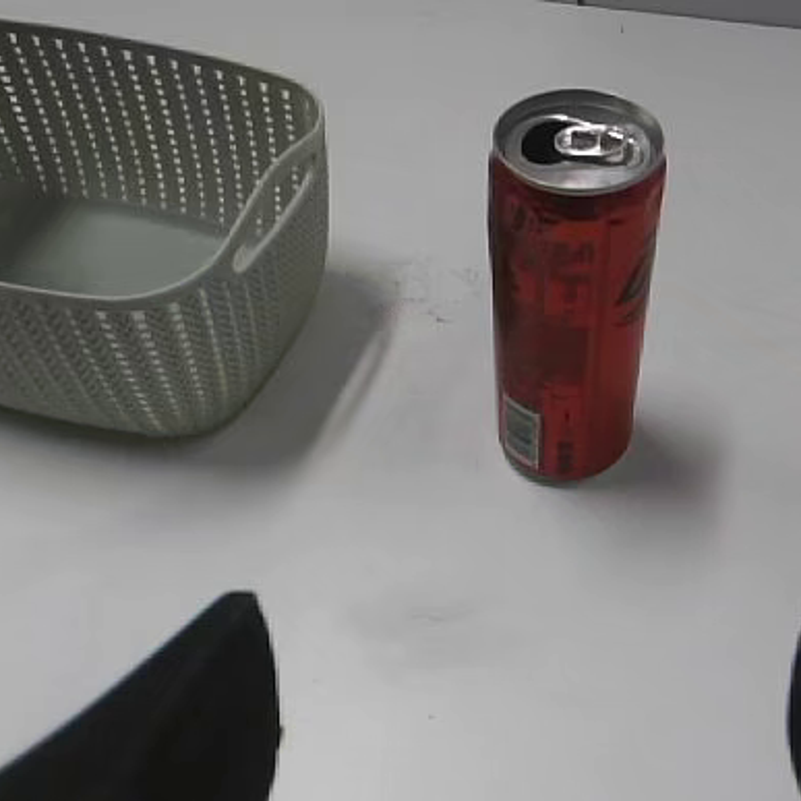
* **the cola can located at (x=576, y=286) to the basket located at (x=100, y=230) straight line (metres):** 0.29
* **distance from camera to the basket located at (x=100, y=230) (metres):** 0.49
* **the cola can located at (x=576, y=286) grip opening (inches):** 2
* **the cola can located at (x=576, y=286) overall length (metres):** 0.14
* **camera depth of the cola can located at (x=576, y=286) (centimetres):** 32
